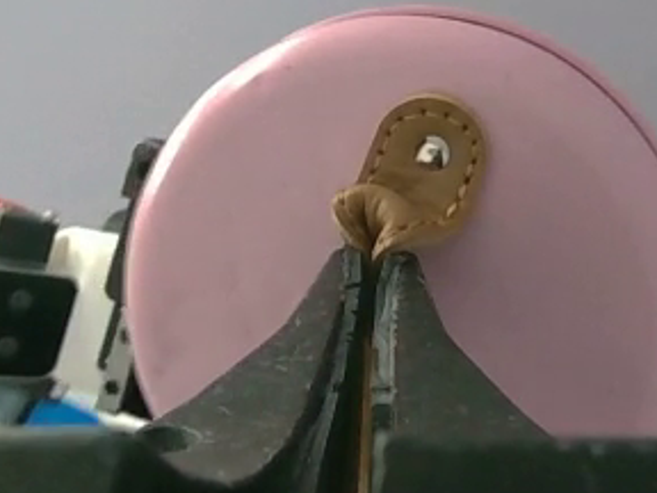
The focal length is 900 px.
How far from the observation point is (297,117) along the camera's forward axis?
0.508ft

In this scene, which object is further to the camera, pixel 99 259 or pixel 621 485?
pixel 99 259

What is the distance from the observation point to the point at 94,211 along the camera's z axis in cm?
86.2

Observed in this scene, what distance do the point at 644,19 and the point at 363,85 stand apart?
61.2cm

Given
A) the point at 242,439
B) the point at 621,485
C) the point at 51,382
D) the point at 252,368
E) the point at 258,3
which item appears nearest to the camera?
the point at 621,485

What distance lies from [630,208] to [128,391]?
23.9 centimetres

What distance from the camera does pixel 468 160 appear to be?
14.4 cm

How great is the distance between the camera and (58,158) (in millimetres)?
835

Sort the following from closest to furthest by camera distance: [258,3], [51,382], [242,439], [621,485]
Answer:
[621,485]
[242,439]
[51,382]
[258,3]

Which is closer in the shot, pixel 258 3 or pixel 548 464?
pixel 548 464

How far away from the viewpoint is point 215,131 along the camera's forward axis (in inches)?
6.32

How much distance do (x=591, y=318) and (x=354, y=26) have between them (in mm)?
64

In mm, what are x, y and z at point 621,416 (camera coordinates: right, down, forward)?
(51, 29, 154)

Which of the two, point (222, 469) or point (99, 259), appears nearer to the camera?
point (222, 469)

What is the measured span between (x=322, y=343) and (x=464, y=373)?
18 mm

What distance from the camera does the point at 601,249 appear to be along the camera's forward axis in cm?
14.5

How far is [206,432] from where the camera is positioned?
0.08 meters

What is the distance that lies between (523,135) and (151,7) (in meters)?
0.64

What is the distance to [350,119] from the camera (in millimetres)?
152

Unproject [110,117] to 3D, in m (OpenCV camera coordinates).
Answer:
(-0.191, -0.115, 0.803)

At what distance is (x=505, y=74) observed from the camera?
5.71 inches

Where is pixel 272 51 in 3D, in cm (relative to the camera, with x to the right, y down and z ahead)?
(-1.0, -3.5, 16.0)

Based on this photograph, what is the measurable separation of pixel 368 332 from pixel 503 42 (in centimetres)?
5.9
